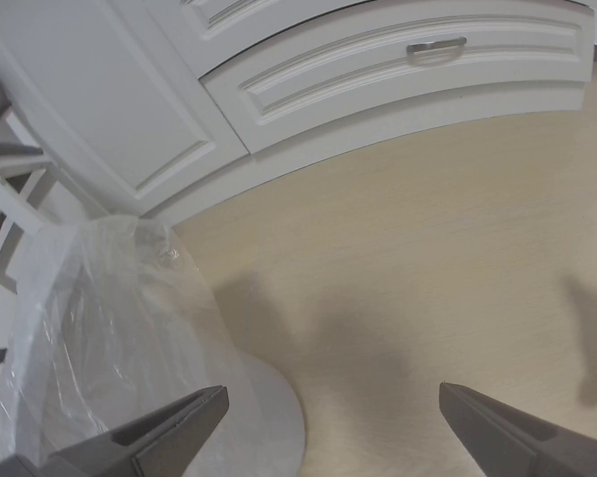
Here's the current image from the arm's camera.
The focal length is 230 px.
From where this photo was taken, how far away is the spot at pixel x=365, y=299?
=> Its depth is about 26.1cm.
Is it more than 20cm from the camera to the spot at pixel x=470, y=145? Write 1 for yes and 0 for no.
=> 1
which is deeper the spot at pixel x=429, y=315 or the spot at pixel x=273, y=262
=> The spot at pixel x=273, y=262, by depth.
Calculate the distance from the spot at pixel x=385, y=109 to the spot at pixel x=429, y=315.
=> 38.6cm or so.
